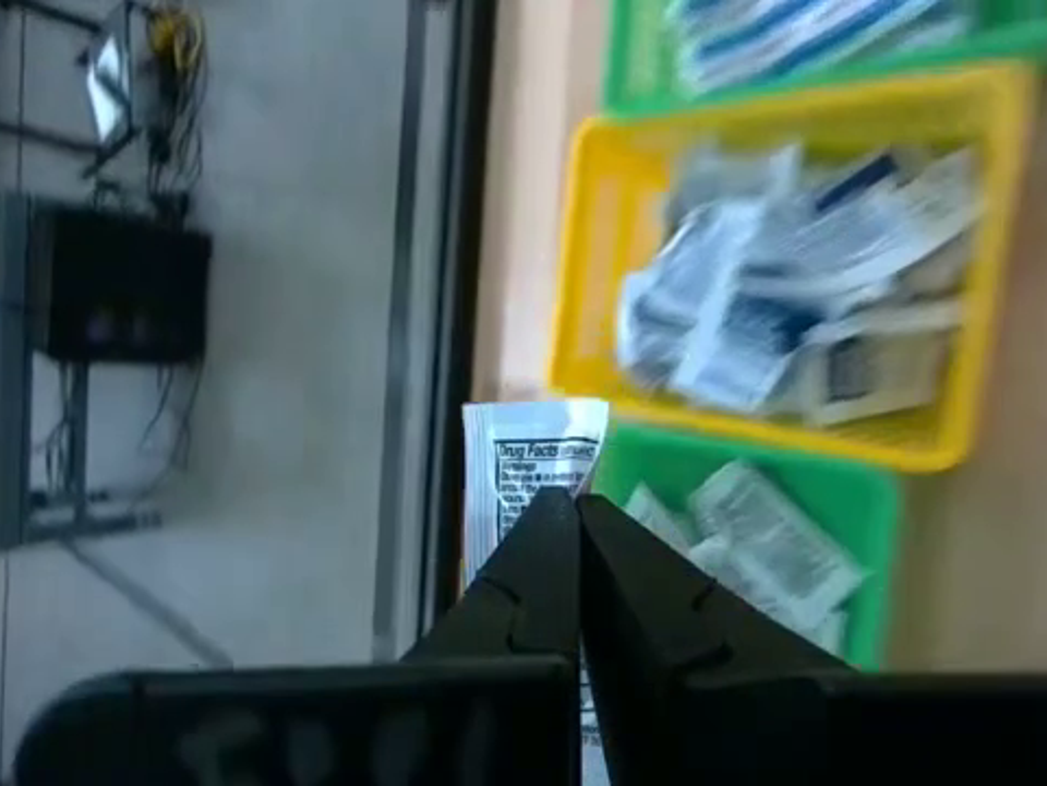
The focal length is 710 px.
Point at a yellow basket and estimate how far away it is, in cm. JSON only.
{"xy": [952, 108], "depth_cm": 20.9}
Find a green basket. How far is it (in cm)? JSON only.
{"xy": [845, 492], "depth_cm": 26.6}
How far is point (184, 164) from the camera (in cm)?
263.7
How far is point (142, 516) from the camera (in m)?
2.881
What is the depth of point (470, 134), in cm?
39.5
